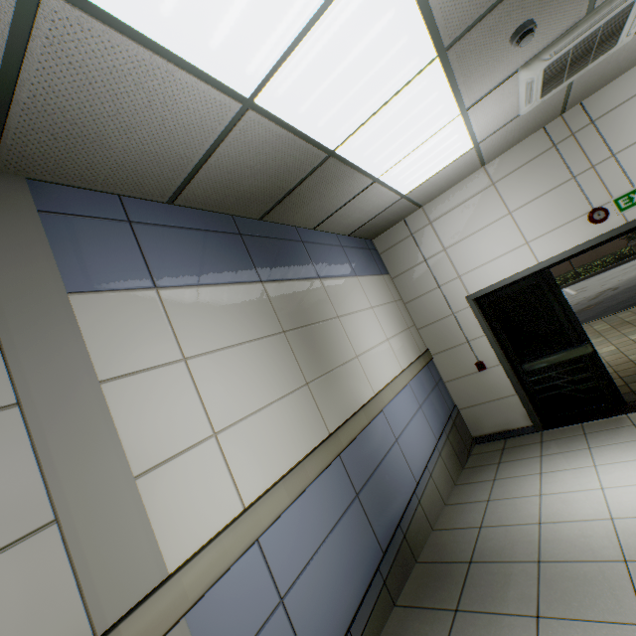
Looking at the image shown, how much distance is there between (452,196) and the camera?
4977 millimetres

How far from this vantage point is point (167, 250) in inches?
88.7

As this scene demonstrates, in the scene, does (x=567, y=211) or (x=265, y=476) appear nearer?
(x=265, y=476)

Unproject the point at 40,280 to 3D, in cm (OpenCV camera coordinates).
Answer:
(-136, -18, 156)

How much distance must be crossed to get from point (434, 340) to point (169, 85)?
4.95 metres

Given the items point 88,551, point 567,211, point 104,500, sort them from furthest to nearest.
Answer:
1. point 567,211
2. point 104,500
3. point 88,551

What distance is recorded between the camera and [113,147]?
178 centimetres

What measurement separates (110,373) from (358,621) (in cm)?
224

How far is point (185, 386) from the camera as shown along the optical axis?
6.32 feet

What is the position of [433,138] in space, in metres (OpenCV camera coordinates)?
(1.19, -1.84, 3.26)

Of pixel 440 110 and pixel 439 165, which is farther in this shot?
pixel 439 165

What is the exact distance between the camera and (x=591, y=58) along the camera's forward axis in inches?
119

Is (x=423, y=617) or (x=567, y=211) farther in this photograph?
(x=567, y=211)

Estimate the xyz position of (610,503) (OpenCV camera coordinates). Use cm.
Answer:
(241, 153, 262)

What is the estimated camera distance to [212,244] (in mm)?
2617

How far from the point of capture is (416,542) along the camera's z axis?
296cm

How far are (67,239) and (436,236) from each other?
4851mm

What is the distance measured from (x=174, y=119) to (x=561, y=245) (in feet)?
16.0

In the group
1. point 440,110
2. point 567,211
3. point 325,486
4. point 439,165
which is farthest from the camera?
point 567,211

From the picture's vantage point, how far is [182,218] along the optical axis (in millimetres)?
2494

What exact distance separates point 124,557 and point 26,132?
78.3 inches

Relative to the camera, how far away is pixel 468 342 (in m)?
5.12

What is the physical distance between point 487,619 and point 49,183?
374cm
